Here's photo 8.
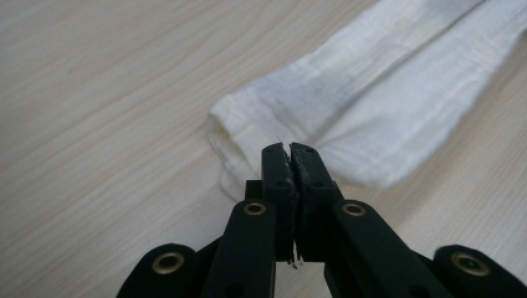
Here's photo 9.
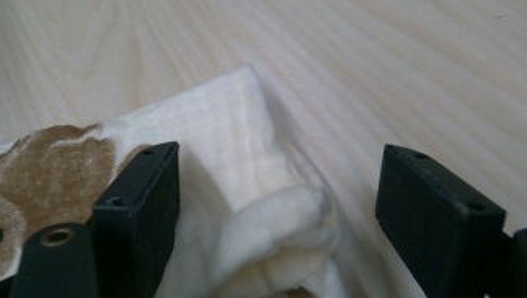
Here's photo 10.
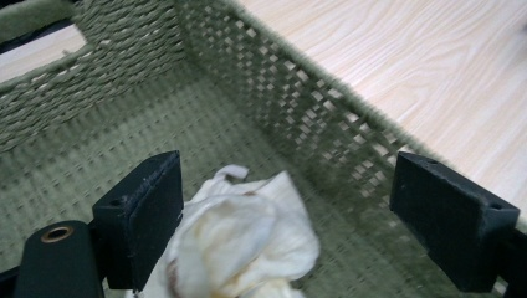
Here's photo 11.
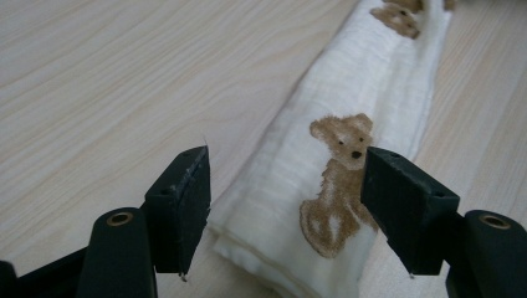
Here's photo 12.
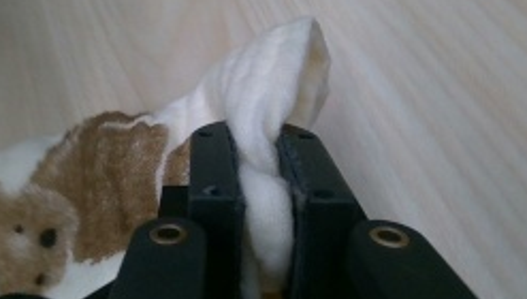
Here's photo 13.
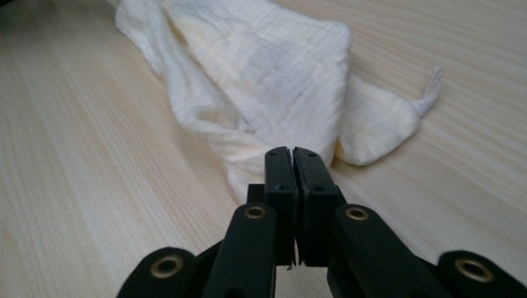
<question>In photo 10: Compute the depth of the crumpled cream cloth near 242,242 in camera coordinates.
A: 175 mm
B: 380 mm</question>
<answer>A</answer>
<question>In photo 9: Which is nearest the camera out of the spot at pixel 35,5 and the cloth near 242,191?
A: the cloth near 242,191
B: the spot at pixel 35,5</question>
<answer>A</answer>
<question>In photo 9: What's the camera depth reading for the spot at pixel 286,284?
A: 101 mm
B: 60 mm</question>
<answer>A</answer>
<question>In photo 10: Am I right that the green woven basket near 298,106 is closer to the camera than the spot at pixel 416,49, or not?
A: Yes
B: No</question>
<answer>A</answer>
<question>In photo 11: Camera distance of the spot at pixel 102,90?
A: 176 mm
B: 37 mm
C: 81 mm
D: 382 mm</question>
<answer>A</answer>
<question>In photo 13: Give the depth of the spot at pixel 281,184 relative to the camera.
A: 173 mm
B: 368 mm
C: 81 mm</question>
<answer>C</answer>
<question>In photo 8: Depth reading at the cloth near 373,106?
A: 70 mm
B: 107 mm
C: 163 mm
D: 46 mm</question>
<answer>C</answer>
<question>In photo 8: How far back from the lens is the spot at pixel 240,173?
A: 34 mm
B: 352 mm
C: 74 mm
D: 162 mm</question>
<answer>D</answer>
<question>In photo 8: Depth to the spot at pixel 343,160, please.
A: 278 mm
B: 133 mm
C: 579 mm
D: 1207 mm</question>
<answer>B</answer>
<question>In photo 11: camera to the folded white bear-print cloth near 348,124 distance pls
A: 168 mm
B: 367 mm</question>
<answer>A</answer>
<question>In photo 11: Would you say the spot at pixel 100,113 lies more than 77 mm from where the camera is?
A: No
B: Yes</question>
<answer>B</answer>
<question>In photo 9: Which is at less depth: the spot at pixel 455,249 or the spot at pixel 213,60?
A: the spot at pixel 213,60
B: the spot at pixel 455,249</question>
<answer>B</answer>
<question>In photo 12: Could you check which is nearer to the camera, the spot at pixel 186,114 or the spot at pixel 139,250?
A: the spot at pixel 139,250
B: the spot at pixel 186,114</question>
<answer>A</answer>
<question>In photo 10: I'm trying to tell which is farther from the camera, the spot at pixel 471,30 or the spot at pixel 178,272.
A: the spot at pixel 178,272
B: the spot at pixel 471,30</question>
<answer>B</answer>
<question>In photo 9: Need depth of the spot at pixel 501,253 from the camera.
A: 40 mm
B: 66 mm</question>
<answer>B</answer>
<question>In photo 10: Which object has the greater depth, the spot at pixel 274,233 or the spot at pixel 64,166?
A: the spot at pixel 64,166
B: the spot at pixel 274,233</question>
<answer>A</answer>
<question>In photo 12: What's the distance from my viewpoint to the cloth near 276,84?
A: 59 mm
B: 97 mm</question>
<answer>B</answer>
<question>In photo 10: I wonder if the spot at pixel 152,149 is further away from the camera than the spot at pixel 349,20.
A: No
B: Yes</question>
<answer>A</answer>
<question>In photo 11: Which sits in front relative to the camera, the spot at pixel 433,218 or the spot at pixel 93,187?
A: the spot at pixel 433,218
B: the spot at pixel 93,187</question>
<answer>A</answer>
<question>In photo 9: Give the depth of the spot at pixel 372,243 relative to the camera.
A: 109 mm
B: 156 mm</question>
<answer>A</answer>
